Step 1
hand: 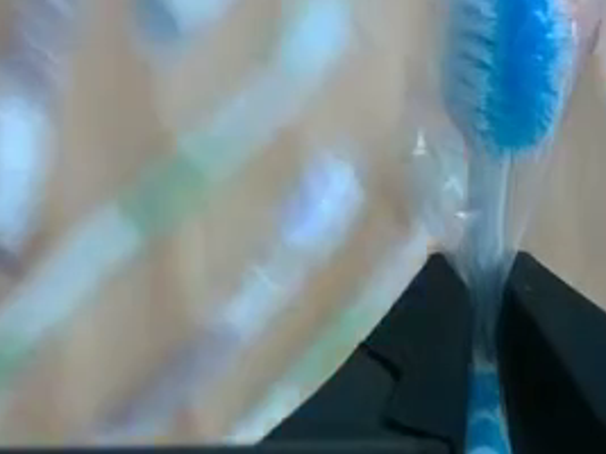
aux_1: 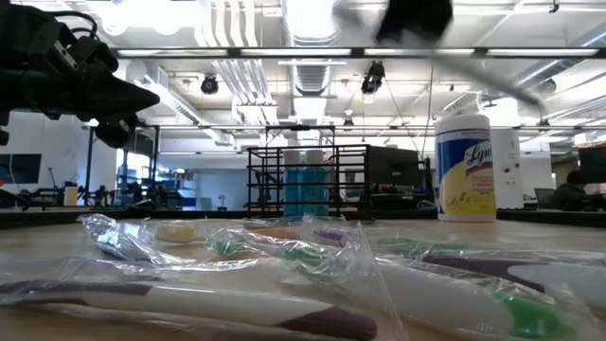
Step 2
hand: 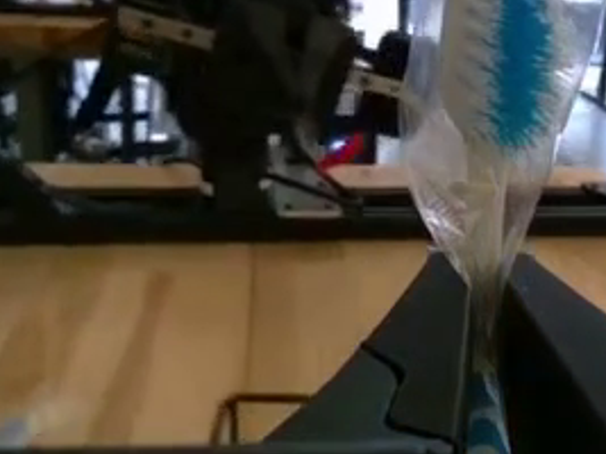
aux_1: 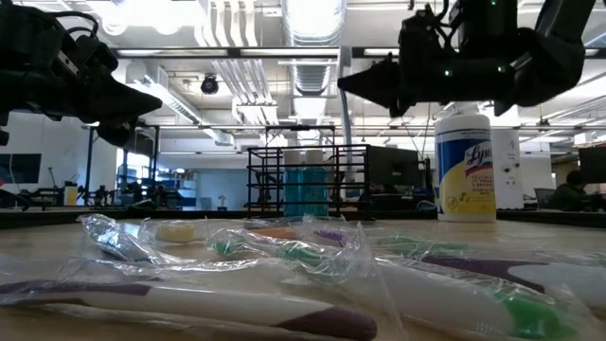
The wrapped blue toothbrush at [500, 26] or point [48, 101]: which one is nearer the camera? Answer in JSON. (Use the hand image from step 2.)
{"value": "wrapped blue toothbrush at [500, 26]"}
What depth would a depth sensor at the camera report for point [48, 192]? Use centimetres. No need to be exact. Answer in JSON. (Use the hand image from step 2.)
{"value_cm": 59}
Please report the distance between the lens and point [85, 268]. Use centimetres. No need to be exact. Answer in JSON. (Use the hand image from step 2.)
{"value_cm": 55}
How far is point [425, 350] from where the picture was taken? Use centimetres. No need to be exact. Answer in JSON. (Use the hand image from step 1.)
{"value_cm": 7}
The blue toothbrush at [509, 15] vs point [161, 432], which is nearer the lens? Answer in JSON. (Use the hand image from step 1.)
{"value": "blue toothbrush at [509, 15]"}
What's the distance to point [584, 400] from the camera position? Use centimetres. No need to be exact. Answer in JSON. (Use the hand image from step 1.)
{"value_cm": 7}
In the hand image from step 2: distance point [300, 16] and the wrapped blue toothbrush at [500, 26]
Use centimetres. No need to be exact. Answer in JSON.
{"value_cm": 32}
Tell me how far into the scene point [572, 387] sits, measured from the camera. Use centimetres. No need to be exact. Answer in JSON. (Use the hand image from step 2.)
{"value_cm": 7}
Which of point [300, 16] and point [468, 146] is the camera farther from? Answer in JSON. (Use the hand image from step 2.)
{"value": "point [300, 16]"}
